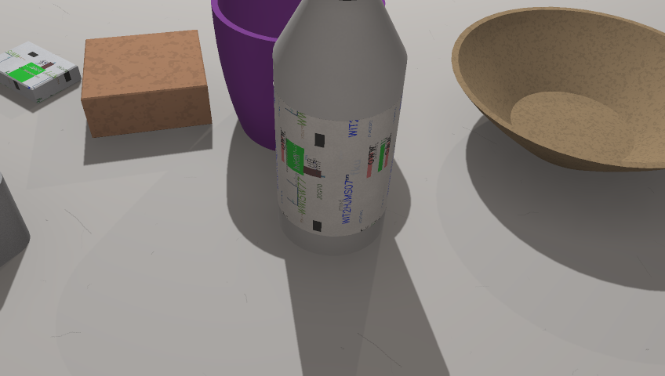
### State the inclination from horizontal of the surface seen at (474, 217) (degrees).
about 0 degrees

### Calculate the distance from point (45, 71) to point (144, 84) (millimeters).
about 85 millimeters

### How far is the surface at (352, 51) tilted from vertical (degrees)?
about 29 degrees

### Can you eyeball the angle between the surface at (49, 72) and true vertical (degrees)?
about 90 degrees

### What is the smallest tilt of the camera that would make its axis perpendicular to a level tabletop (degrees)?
about 46 degrees

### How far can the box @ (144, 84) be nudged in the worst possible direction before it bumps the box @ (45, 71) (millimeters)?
about 9 millimeters

